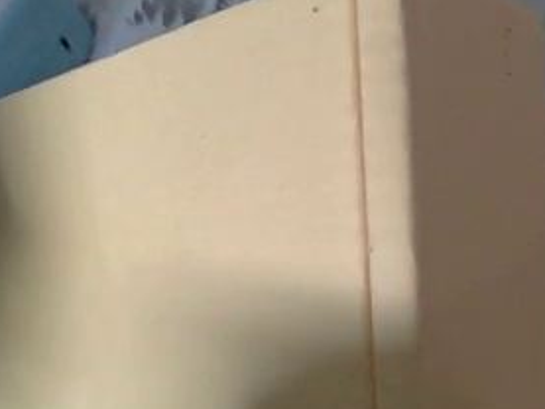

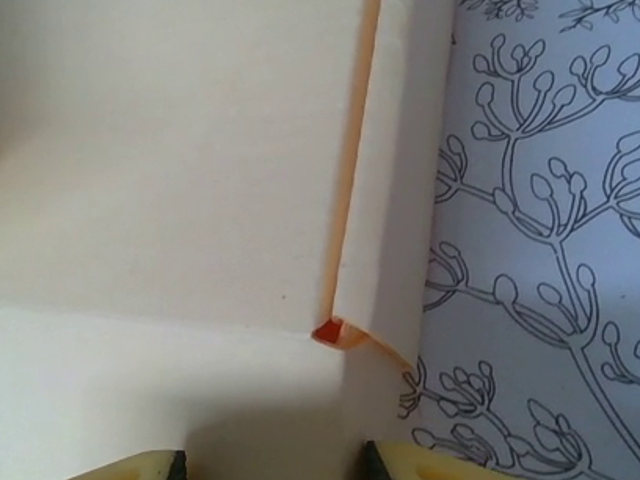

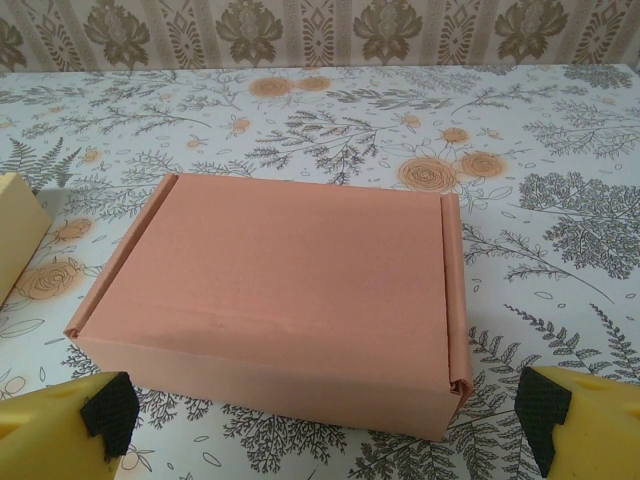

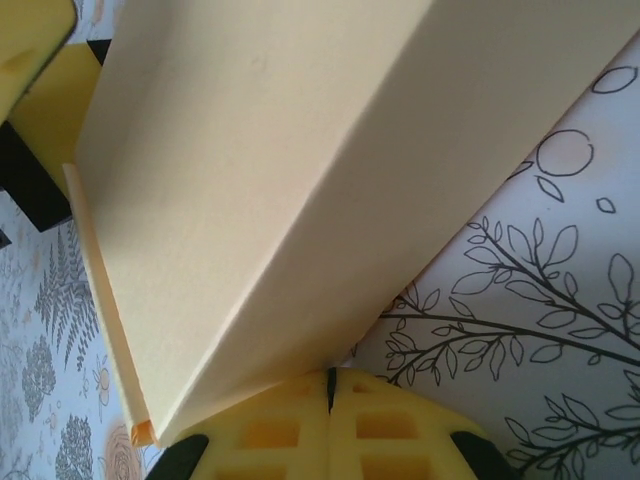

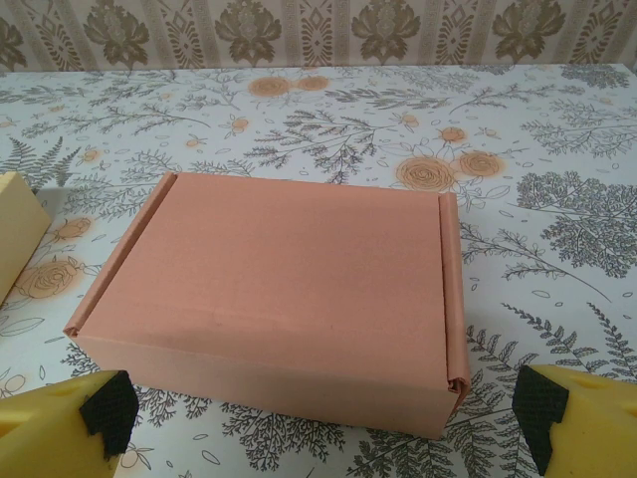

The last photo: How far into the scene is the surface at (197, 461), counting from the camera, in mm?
155
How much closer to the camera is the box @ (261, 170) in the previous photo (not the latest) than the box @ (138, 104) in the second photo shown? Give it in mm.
50
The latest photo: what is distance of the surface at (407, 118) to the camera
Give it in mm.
321
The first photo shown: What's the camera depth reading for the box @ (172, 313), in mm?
113
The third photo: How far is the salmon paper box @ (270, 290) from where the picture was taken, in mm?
159
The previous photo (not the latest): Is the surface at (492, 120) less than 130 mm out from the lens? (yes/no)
yes
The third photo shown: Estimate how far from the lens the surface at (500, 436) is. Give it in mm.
158
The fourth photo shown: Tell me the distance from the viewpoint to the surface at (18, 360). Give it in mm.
297
